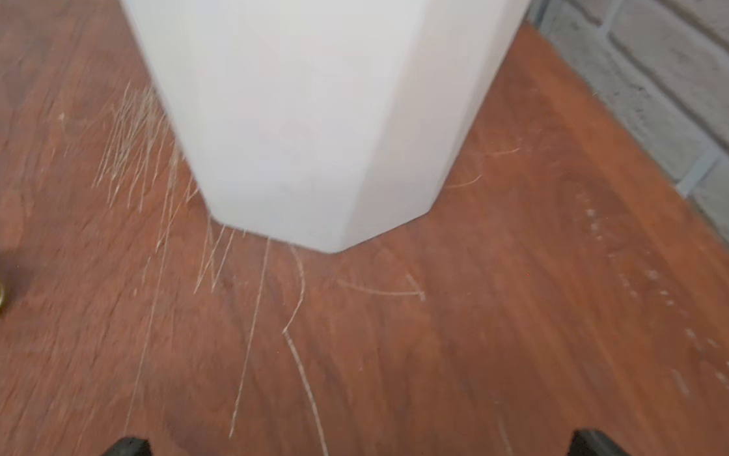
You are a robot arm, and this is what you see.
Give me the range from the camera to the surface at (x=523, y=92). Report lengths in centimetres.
34.0
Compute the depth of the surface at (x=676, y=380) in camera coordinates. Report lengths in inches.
8.0
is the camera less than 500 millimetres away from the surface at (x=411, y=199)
Yes
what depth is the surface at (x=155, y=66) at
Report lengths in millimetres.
155
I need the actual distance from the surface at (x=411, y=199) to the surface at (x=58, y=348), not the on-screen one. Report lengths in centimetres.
16.4
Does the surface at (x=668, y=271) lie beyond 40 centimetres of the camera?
No
